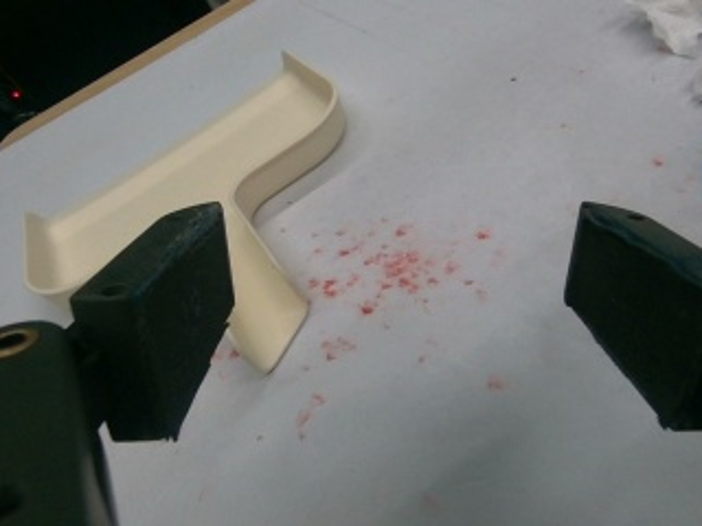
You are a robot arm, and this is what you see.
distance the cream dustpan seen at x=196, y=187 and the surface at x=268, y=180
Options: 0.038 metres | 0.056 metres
0.056 metres

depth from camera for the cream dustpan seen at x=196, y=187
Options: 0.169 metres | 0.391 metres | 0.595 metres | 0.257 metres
0.257 metres

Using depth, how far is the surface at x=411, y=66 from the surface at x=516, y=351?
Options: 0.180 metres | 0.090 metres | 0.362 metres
0.180 metres

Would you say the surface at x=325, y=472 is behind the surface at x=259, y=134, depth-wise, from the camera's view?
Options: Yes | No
No

